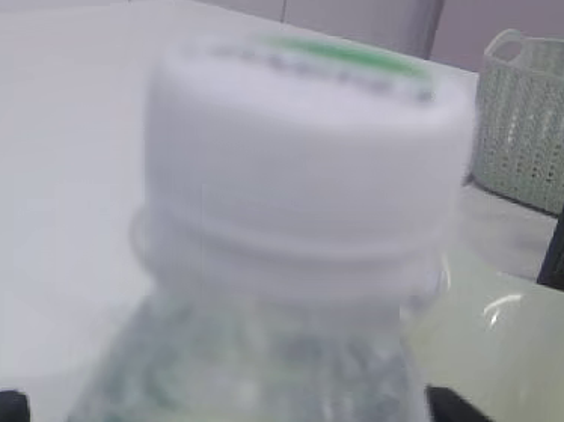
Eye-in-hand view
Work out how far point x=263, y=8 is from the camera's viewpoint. roughly 133.8 centimetres
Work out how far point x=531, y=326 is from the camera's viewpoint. roughly 31.3 centimetres
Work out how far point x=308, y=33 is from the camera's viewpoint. roughly 102.4 centimetres
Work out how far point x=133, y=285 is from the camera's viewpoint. roughly 38.0 centimetres
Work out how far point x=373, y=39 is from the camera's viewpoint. roughly 171.2 centimetres
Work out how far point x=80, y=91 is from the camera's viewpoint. roughly 66.5 centimetres
